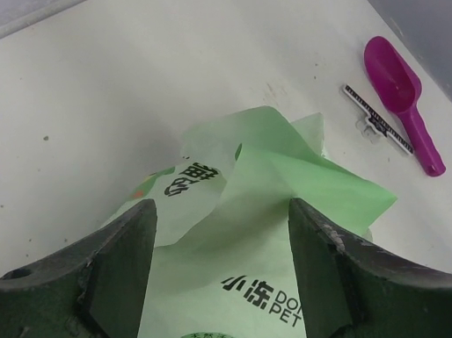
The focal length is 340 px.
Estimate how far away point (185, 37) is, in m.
0.465
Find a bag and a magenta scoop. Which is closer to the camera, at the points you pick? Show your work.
Bag: pixel (222, 311), depth ≈ 17.7 cm
Magenta scoop: pixel (397, 86), depth ≈ 51.5 cm
Comparison: 17.7 < 51.5
Answer: bag
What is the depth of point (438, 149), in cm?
55.3
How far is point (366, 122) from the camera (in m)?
0.515
